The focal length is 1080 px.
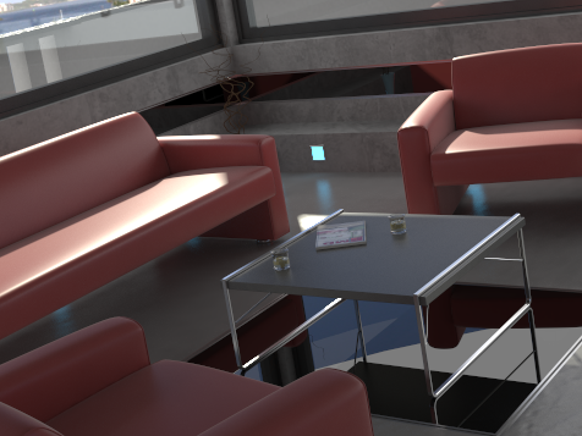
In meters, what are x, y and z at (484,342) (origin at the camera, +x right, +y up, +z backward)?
(0.82, -0.53, -4.81)

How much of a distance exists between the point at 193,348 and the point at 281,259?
748 millimetres

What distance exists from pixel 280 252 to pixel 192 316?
38.7 inches

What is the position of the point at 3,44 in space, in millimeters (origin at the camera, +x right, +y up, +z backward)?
(-1910, 1148, -7006)

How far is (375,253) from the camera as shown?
190 inches

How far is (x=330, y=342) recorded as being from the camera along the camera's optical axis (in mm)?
5052

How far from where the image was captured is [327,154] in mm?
8177

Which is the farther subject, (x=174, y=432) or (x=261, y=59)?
(x=261, y=59)

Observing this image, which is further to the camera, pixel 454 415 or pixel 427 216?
pixel 427 216

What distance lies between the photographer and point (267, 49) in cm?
864

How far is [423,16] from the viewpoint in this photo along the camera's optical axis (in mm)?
7963

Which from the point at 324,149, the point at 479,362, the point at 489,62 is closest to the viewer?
the point at 479,362

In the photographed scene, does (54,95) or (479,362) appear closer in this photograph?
(479,362)

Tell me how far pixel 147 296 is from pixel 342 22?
10.6ft

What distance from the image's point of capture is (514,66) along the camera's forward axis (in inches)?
261

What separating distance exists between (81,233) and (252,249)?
4.49 ft

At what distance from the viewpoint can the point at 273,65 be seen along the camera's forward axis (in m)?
8.65

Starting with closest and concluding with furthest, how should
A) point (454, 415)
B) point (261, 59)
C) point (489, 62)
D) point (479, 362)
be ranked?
point (454, 415) → point (479, 362) → point (489, 62) → point (261, 59)

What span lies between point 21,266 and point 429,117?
2498 mm

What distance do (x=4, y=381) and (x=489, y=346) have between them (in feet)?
7.29

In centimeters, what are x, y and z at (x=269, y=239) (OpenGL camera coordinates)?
(-13, -13, -661)

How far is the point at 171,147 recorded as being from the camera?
680 cm

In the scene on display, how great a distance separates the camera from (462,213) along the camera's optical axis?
21.9 feet
